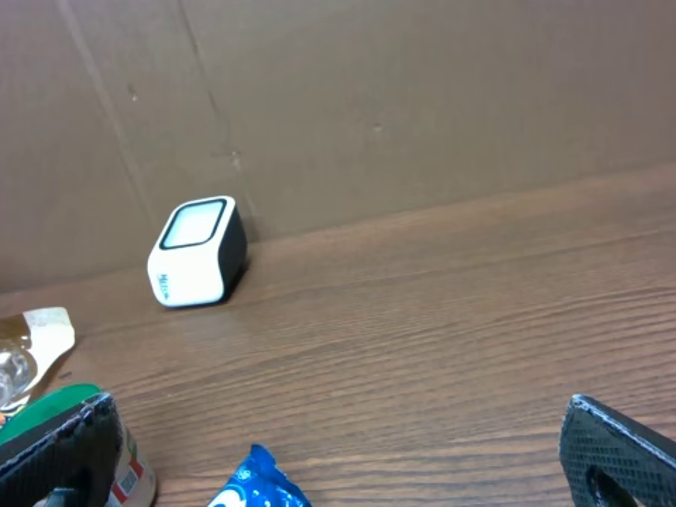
> Sorting the packet at <259, 486> and the printed barcode at <131, 478> by pixel x in descending order, which comes first, the printed barcode at <131, 478> or the packet at <259, 486>?
The packet.
> If the picture were mirrored horizontally, on which side of the printed barcode at <131, 478> would the packet at <259, 486> show up, left or right?
Left.
